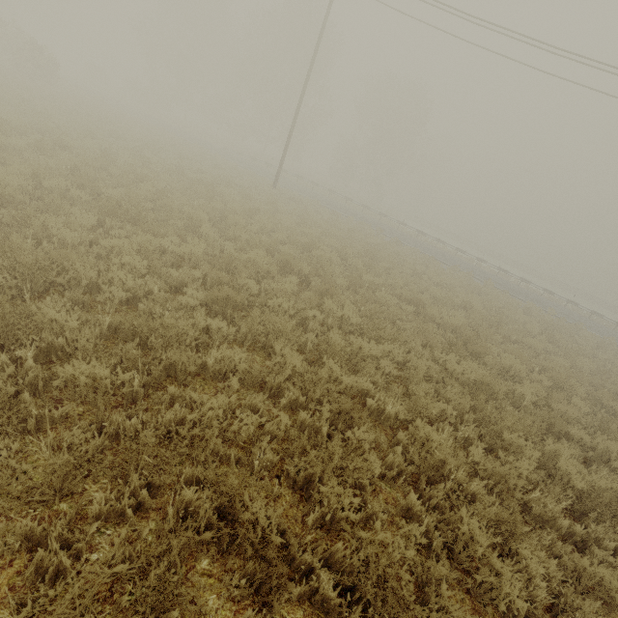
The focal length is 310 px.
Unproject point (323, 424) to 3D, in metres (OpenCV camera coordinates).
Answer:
(0.19, 1.60, 4.27)

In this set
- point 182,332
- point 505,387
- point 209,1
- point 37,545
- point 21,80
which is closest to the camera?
point 37,545

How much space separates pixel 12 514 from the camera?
8.36 feet

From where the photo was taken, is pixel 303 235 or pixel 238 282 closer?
pixel 238 282

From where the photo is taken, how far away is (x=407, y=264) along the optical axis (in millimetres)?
15906

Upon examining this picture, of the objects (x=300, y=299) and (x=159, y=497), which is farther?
(x=300, y=299)

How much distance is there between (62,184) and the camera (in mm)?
7469

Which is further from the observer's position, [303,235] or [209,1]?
[209,1]

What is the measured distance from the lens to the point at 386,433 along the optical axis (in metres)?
5.09

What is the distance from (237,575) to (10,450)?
2366 millimetres

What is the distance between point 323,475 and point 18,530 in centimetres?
268

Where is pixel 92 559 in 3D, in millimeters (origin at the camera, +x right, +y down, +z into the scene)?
(-1750, 2023, 2494)

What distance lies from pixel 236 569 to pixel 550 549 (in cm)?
433

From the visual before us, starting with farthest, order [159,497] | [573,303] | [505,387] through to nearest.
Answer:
[573,303], [505,387], [159,497]

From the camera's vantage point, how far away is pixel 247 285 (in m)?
6.84

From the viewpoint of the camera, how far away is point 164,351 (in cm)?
449

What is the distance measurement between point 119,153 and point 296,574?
632 inches
